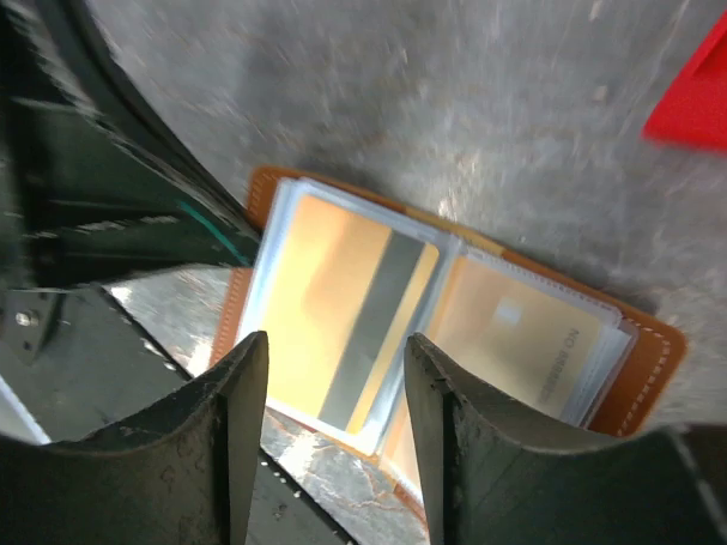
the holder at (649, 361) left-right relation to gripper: Right.
